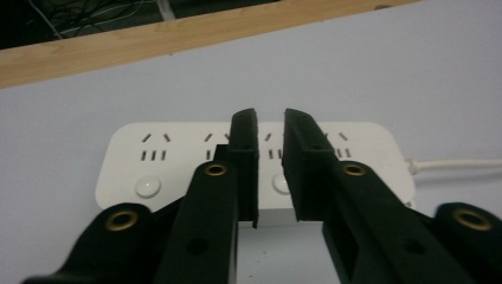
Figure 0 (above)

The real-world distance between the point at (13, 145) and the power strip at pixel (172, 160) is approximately 14 cm.
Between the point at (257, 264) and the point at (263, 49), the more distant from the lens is the point at (263, 49).
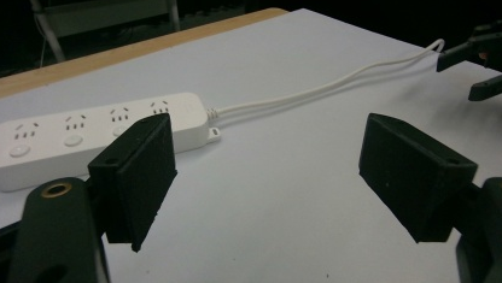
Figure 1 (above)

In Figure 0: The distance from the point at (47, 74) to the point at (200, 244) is 33 cm.
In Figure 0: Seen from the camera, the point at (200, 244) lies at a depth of 5 cm.
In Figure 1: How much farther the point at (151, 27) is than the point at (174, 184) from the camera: 224 cm.
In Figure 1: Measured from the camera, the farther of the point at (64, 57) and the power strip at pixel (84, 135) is the point at (64, 57).
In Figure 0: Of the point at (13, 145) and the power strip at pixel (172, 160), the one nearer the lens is the power strip at pixel (172, 160).
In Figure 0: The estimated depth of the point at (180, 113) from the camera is 23 cm.
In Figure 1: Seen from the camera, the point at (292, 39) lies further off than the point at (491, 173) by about 25 cm.
